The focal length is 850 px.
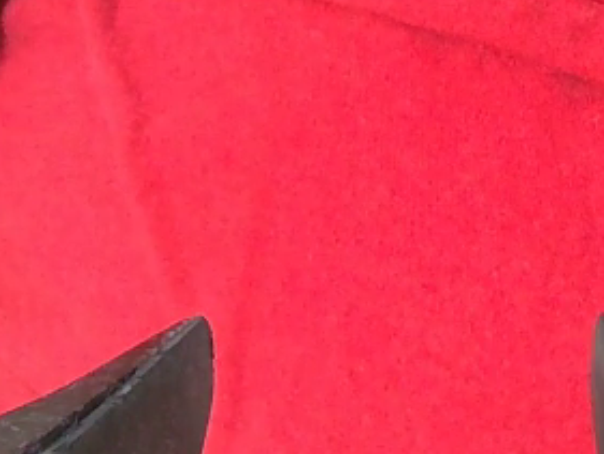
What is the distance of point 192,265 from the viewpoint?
356mm

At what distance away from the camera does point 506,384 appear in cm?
25.7

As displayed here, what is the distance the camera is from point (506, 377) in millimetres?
257

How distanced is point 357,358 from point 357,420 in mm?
23

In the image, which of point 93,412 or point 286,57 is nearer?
point 93,412

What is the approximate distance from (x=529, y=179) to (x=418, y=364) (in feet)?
0.247

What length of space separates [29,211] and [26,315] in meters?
0.053

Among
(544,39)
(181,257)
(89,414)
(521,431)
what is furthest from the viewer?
(181,257)

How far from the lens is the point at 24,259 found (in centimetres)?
44.7

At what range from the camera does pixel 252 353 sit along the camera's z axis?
336 millimetres

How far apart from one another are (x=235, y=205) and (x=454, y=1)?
12.5 cm

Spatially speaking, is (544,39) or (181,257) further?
(181,257)

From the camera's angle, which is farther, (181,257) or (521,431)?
(181,257)

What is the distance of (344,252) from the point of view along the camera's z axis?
29.9 cm

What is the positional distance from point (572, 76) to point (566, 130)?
0.60 inches

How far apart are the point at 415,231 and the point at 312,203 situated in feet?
0.151

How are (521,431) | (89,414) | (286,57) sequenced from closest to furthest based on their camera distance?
(89,414), (521,431), (286,57)

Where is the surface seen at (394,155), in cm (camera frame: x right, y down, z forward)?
(3.1, -2.3, 28.0)

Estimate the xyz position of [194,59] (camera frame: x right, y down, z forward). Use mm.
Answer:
(-41, -66, 344)

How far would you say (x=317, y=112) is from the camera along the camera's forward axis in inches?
11.89

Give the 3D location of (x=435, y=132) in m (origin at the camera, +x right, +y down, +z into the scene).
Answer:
(0.043, -0.030, 0.267)

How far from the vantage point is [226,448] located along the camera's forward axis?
353 mm

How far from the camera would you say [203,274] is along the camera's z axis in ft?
1.153
